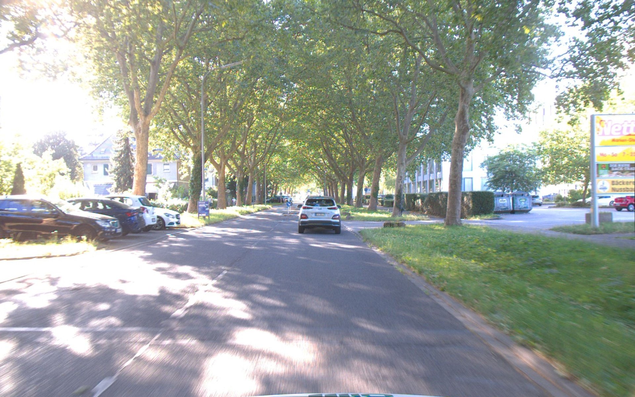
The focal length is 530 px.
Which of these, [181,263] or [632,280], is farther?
[181,263]

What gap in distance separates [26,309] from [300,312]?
3709 millimetres

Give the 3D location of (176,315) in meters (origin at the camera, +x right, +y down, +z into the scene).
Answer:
(-1.89, 1.48, 6.88)

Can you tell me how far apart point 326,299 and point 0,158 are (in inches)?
1019

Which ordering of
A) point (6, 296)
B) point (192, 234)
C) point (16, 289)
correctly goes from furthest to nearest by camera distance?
point (192, 234) → point (16, 289) → point (6, 296)

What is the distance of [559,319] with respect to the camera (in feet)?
20.3

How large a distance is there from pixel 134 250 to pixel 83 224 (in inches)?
100

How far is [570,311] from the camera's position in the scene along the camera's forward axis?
6.31 meters

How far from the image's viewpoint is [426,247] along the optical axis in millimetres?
14191

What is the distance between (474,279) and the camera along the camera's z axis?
9318mm

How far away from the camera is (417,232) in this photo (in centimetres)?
2127

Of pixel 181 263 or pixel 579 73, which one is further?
pixel 579 73

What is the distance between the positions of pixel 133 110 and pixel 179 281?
20.9 meters

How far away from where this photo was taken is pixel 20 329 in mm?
6209

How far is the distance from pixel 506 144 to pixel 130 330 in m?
71.9

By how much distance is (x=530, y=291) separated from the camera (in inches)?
308

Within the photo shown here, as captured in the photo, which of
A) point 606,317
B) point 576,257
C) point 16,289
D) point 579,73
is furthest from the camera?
point 579,73

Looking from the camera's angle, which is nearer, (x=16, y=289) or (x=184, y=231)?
(x=16, y=289)

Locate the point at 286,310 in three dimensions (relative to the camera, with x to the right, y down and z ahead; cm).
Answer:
(-48, 149, 722)

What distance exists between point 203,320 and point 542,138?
58.8m

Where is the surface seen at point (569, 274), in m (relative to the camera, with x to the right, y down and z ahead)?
(4.31, 1.32, 9.35)

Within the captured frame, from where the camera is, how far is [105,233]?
55.2ft

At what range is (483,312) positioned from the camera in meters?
7.16
